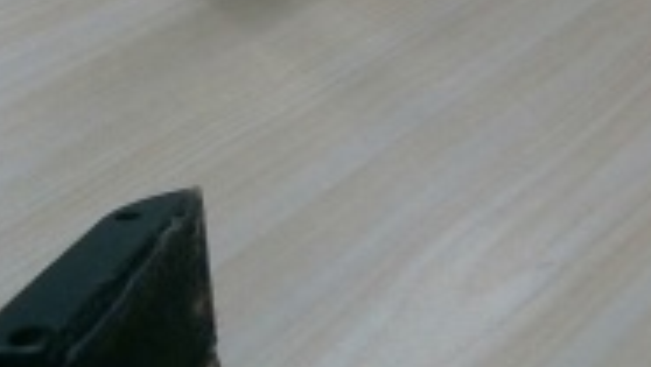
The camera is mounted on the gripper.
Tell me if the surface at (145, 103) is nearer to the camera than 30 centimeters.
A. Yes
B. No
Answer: A
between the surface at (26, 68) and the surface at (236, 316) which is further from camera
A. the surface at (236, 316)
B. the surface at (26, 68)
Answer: B
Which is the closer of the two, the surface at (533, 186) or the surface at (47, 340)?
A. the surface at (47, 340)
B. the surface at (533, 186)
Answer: A
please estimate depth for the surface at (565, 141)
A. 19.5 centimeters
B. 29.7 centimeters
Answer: A
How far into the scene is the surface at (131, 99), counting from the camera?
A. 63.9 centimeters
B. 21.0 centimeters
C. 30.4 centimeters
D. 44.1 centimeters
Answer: B
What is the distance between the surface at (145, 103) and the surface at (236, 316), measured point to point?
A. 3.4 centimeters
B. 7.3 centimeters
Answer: B
